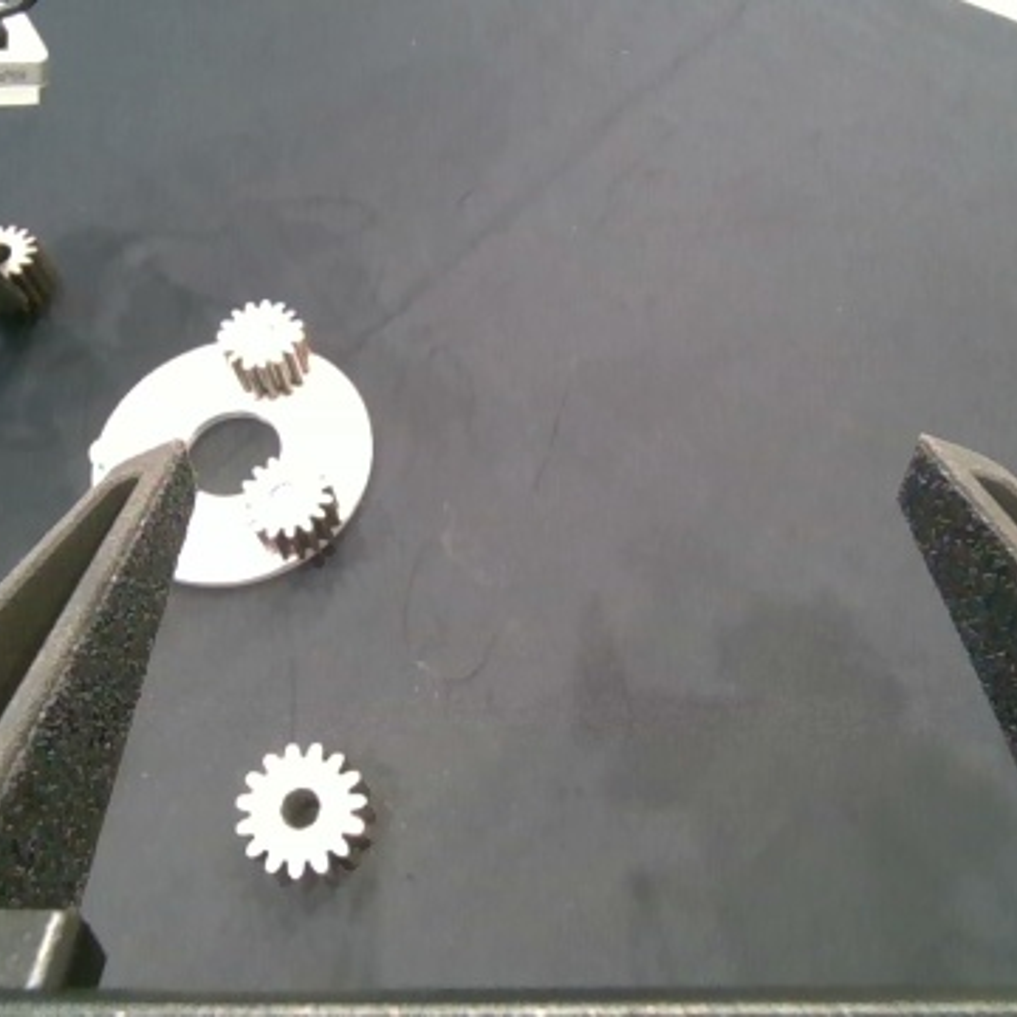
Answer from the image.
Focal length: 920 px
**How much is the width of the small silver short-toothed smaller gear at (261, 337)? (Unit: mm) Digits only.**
39

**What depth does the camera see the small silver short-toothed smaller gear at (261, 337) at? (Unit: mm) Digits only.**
455

